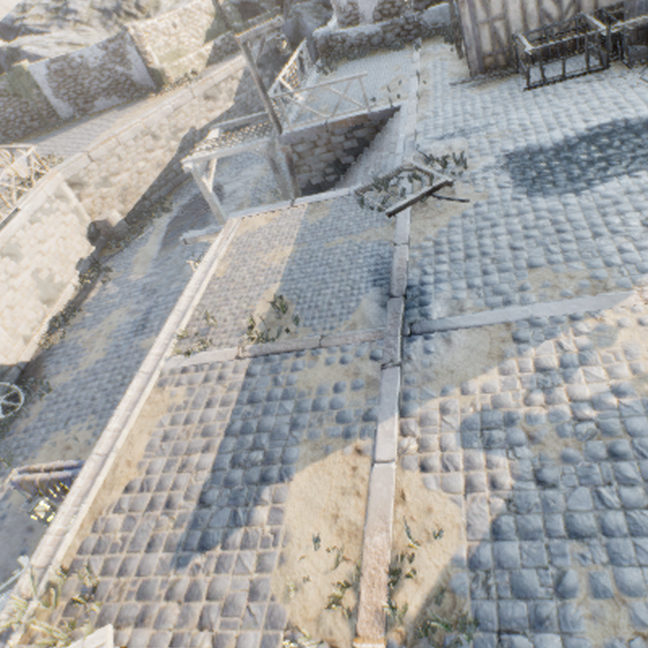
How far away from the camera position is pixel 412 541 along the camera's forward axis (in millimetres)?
5327

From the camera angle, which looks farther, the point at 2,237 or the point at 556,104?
the point at 2,237

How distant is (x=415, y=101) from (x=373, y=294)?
8.10m

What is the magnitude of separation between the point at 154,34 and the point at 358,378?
83.9ft

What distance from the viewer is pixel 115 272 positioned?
19931mm

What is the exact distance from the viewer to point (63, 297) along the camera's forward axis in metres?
19.3

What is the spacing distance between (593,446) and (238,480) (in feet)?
13.7

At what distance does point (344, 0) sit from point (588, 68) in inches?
445

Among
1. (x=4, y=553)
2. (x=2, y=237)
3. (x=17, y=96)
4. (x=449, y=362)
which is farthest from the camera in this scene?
(x=17, y=96)

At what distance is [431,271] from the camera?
8.41 metres

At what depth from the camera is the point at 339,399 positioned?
719 cm

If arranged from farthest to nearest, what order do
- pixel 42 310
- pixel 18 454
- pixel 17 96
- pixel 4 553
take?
pixel 17 96
pixel 42 310
pixel 18 454
pixel 4 553

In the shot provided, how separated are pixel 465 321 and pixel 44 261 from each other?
16.6m

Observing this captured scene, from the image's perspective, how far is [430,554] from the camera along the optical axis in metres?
5.36

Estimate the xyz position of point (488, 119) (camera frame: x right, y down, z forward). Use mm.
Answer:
(4002, -4982, 11745)

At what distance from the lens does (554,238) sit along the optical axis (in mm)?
7922

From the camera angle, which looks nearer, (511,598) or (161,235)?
(511,598)

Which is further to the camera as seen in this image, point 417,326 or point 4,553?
point 4,553

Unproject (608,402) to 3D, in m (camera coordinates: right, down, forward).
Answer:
(3.21, 0.86, 5.72)

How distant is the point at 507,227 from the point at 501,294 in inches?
66.4

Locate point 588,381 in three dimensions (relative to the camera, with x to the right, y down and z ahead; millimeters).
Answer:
(3136, 656, 5989)

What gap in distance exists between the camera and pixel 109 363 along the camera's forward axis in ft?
51.6

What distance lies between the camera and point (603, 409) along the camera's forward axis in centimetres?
569
